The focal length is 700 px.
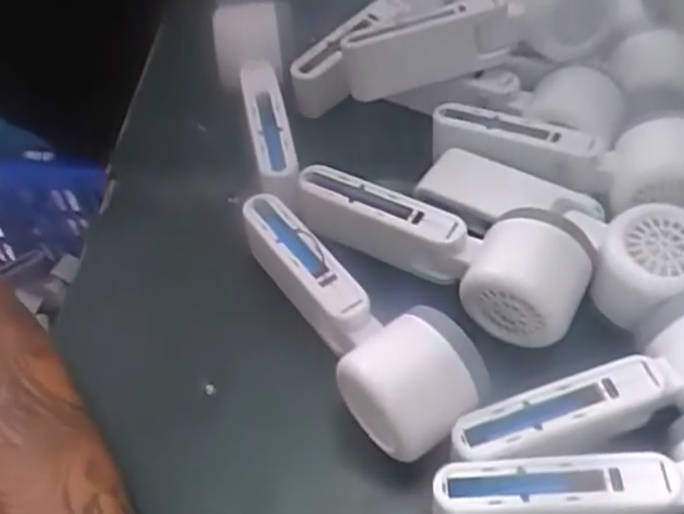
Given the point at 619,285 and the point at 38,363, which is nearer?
the point at 38,363

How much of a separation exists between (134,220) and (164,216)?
0.116ft

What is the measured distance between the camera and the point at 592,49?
1.421ft

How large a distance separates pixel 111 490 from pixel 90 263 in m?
0.309

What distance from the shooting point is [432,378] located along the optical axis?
1.048ft

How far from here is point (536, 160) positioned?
0.402 metres

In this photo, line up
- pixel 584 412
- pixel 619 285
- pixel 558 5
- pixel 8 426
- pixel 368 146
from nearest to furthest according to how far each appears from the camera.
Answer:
pixel 8 426 < pixel 584 412 < pixel 619 285 < pixel 558 5 < pixel 368 146

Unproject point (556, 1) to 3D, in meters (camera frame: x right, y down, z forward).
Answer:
(0.124, -0.147, 0.407)

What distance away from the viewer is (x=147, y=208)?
0.489 meters

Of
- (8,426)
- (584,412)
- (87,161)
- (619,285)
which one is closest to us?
(8,426)

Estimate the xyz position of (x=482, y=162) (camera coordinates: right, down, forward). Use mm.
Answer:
(84, -56, 419)

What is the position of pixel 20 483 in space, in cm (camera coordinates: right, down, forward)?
(-12.4, 8.8, 27.3)

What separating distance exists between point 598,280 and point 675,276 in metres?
0.039

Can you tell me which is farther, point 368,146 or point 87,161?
point 87,161

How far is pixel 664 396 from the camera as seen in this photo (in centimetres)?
31.9

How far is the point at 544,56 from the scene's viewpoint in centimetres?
42.2

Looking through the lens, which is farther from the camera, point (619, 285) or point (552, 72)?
point (552, 72)

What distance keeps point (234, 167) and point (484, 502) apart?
9.31 inches

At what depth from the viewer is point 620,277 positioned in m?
0.357

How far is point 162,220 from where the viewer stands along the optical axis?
489 mm

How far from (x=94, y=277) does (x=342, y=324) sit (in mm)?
295

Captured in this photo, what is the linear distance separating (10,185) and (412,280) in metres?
0.671

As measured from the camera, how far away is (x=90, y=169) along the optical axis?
2.830ft
